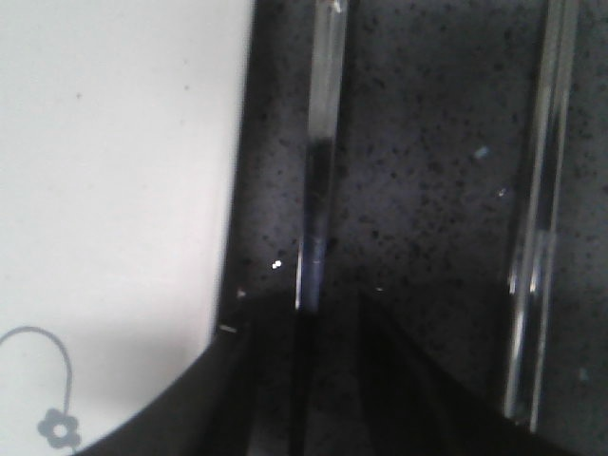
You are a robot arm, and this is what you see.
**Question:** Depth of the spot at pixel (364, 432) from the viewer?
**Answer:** Approx. 12.7 cm.

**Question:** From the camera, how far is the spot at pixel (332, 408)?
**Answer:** Approx. 12.7 cm.

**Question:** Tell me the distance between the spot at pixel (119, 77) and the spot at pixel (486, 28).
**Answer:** Approx. 9.6 cm.

